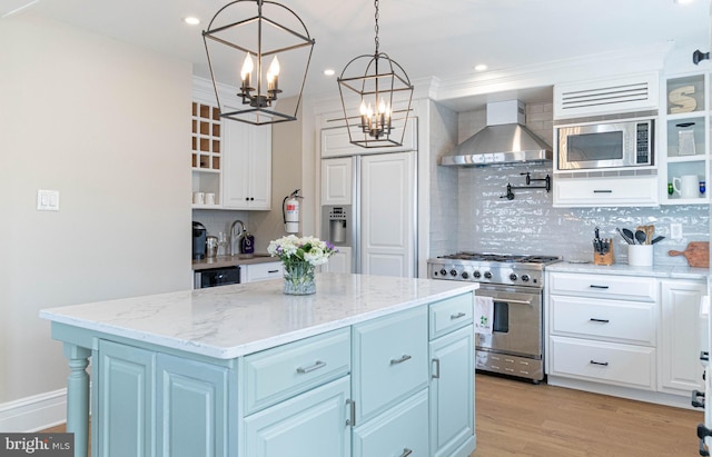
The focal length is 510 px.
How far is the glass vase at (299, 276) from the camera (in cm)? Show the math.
Edges: (300, 262), (300, 295)
Actual size: about 15.3 cm
Apparent size = 295 - 262 = 33 px
Distance from the camera = focal length * actual size / apparent size = 510 * 15.3 / 33 = 236.5 cm
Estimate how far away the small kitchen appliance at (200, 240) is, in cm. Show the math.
Edges: (199, 222), (199, 260)
Actual size: about 33.2 cm
Apparent size = 260 - 222 = 38 px
Distance from the camera = focal length * actual size / apparent size = 510 * 33.2 / 38 = 445.6 cm
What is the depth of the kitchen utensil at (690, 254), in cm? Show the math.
Edges: (667, 254), (709, 254)
Actual size: about 31.1 cm
Apparent size = 709 - 667 = 42 px
Distance from the camera = focal length * actual size / apparent size = 510 * 31.1 / 42 = 377.6 cm
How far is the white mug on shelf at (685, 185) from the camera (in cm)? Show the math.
Edges: (672, 186), (699, 186)
Actual size: about 19.9 cm
Apparent size = 699 - 672 = 27 px
Distance from the camera = focal length * actual size / apparent size = 510 * 19.9 / 27 = 375.9 cm
